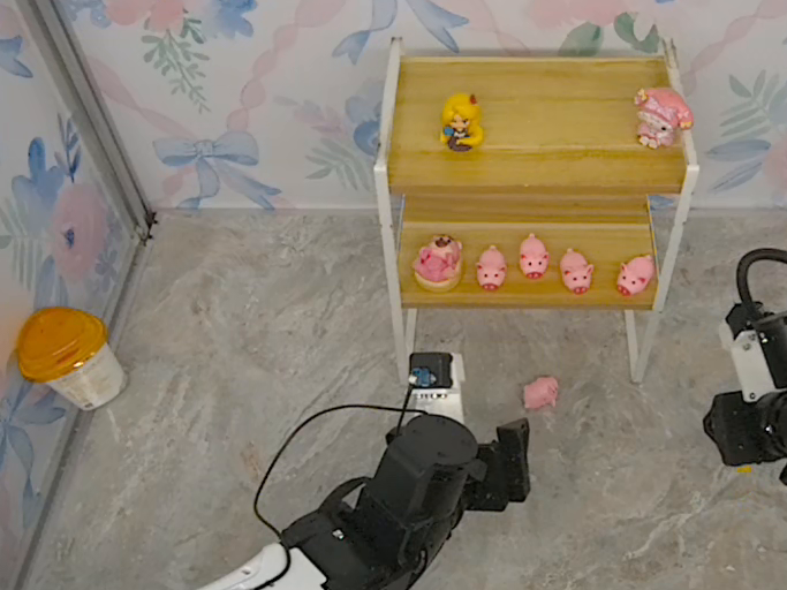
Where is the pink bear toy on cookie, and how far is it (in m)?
(437, 265), 0.924 m
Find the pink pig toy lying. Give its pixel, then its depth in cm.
(576, 273), 92.8 cm
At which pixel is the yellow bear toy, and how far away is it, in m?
(461, 111), 0.787 m
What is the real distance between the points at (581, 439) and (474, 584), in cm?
21.3
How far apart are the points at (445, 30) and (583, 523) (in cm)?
60.6
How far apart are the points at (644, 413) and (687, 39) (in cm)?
45.5
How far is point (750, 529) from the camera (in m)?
0.943
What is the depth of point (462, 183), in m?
0.803
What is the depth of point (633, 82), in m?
0.895
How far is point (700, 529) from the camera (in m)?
0.942
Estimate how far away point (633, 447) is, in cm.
100.6
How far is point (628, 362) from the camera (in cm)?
107.7
